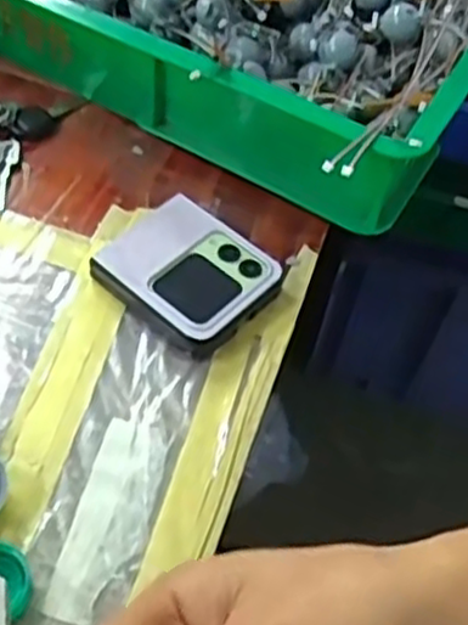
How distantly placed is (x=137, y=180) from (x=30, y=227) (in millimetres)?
81

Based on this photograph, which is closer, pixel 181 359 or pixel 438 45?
pixel 181 359

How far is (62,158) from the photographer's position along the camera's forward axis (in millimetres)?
542

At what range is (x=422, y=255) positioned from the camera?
3.348 ft

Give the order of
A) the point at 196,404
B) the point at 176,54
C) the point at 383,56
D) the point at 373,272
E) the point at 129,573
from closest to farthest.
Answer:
the point at 129,573, the point at 196,404, the point at 176,54, the point at 383,56, the point at 373,272

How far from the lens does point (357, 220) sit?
504 millimetres

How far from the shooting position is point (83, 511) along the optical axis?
39.5 cm

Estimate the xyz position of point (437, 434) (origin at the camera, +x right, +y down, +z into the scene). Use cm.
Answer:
(29.8, 17.7, 126.5)

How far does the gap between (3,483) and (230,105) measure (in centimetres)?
25.1

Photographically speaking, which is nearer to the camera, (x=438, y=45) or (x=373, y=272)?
(x=438, y=45)

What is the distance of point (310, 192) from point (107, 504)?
0.223 m

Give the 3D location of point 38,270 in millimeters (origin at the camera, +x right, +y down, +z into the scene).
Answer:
(-115, -24, 476)

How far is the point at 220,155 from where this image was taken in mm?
526

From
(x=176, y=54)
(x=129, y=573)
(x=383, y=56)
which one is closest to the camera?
(x=129, y=573)

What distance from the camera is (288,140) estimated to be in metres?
0.484

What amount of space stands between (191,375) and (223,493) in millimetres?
71

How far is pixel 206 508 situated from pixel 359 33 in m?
0.326

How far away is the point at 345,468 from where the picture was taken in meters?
1.184

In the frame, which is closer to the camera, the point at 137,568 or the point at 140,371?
the point at 137,568

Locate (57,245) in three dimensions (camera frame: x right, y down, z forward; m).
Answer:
(-0.106, -0.040, 0.487)

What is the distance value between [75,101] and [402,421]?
33.07 inches

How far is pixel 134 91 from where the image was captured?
0.536m

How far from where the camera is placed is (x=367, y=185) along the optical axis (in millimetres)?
484
